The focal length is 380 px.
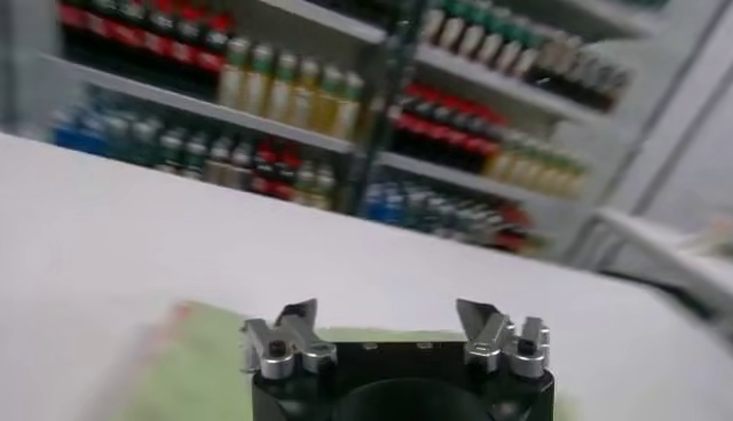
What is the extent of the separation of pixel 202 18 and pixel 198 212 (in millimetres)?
890

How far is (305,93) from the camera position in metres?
1.193

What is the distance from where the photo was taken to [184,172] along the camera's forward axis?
1.220m

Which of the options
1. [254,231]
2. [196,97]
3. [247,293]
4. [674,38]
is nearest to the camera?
[247,293]

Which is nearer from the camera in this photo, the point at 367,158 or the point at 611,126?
the point at 367,158

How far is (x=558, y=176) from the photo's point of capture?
149.3cm

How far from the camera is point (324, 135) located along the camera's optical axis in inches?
49.49

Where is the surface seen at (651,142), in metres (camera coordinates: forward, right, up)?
(2.228, 1.693, 0.441)

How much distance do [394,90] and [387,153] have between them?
22.8 cm

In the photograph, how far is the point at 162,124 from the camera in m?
1.240

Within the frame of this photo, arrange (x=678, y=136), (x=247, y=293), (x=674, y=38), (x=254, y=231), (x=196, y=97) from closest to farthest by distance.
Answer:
(x=247, y=293), (x=254, y=231), (x=196, y=97), (x=674, y=38), (x=678, y=136)

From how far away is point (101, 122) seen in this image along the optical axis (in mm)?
1133

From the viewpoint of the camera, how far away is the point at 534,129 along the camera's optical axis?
1772mm

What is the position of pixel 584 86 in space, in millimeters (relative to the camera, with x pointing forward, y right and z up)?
(1393, 810, 484)

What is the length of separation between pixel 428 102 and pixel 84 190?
1083 mm

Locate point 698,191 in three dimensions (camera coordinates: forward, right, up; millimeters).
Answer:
(2443, 2164, 163)

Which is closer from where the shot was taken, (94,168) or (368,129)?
(94,168)

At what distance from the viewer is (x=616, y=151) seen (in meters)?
1.444

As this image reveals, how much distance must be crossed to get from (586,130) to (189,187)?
1637 mm

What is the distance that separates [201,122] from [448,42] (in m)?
0.917

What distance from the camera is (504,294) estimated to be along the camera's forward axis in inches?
21.33

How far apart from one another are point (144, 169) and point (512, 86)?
1195 mm

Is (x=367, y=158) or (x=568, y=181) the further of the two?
(x=568, y=181)
